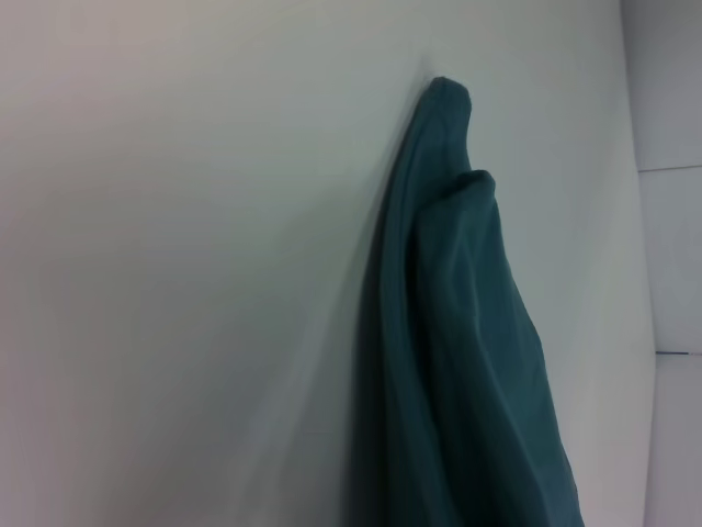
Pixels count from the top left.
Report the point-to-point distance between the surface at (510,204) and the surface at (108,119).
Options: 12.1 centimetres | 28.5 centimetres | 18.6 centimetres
28.5 centimetres
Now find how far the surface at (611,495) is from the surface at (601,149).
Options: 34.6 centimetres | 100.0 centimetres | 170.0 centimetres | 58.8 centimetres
34.6 centimetres
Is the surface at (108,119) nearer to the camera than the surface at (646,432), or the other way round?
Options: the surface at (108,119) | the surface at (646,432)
the surface at (108,119)
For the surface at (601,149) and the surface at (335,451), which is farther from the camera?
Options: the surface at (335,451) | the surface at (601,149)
the surface at (601,149)
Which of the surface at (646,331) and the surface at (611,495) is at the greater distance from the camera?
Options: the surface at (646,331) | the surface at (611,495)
the surface at (646,331)
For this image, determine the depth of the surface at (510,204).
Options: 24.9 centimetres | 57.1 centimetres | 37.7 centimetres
37.7 centimetres
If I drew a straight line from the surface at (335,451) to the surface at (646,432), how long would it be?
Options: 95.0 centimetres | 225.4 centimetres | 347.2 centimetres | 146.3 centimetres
95.0 centimetres
